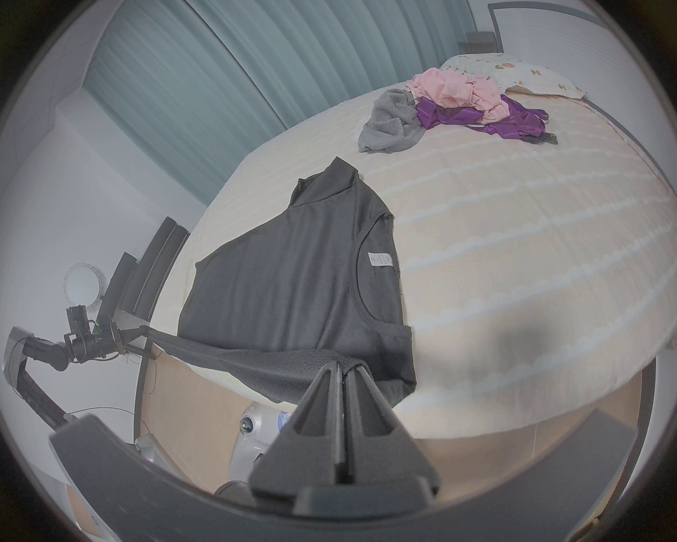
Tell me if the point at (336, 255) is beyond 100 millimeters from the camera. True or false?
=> true
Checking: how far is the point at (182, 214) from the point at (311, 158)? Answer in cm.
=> approximately 244.8 centimeters
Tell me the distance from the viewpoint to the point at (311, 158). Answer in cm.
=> approximately 54.6 centimeters
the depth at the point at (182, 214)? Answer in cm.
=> approximately 191.6 centimeters
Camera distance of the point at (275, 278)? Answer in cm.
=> approximately 31.8 centimeters
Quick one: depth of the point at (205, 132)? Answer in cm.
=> approximately 127.4 centimeters
